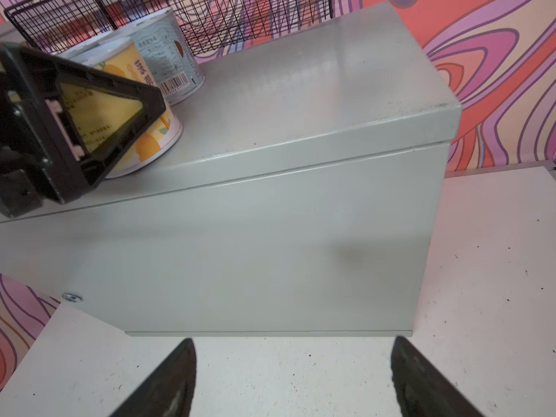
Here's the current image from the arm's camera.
Work out how much the end effector should move sideways and vertically to point at the barcode. [centimeters] Answer in JSON. Count right and up as positive.

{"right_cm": -10.5, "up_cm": 8.1}

